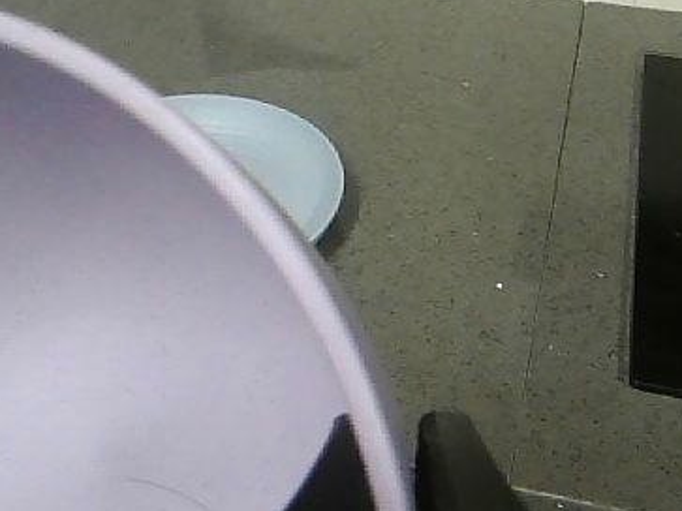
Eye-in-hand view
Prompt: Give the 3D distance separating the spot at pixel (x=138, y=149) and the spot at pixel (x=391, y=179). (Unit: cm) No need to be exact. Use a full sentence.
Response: A string stretched from the spot at pixel (x=138, y=149) to the spot at pixel (x=391, y=179) would measure 57 centimeters.

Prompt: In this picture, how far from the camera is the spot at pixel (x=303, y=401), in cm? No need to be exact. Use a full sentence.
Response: In this image, the depth of the spot at pixel (x=303, y=401) is roughly 14 centimeters.

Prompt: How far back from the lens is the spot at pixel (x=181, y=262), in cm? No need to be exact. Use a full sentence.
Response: The spot at pixel (x=181, y=262) appears at a camera distance of 15 centimeters.

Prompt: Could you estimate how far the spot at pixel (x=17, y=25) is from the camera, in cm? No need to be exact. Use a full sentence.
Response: Measured from the camera, the spot at pixel (x=17, y=25) is 12 centimeters away.

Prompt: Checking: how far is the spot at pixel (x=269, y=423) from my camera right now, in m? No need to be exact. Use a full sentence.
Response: From where the picture was taken, the spot at pixel (x=269, y=423) is about 0.15 meters away.

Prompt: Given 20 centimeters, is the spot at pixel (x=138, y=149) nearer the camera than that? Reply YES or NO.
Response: YES.

